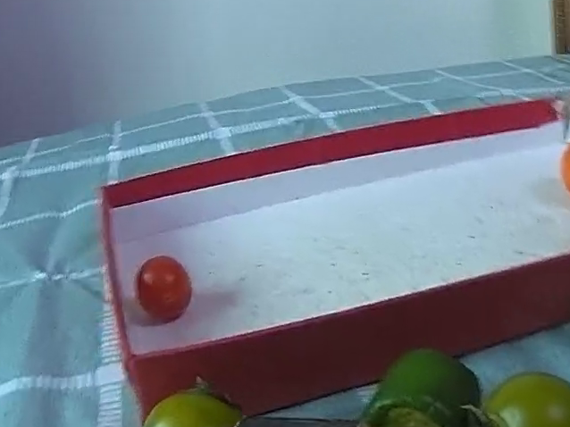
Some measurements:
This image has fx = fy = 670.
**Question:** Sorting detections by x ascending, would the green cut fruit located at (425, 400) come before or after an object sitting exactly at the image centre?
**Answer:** after

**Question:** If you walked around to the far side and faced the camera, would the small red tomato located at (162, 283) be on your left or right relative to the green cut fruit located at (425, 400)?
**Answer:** right

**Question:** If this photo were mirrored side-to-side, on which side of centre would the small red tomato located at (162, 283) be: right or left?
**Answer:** right

